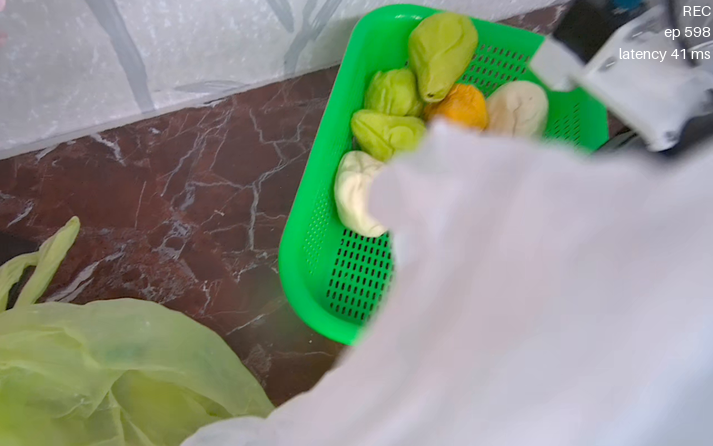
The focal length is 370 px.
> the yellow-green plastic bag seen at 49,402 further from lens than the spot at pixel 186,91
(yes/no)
No.
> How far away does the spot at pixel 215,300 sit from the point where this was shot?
That's 14.3 inches.
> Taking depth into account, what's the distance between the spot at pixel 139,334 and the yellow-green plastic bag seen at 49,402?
My estimate is 2.3 inches.
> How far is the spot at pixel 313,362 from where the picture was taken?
About 14.0 inches from the camera.
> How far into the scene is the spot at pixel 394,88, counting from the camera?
It's roughly 17.5 inches from the lens.
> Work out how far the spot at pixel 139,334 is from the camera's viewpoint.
Its depth is about 8.5 inches.
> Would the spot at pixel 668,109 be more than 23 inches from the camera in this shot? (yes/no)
No.
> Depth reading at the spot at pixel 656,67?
It's roughly 9.8 inches from the lens.
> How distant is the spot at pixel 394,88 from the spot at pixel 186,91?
Just about 10.7 inches.
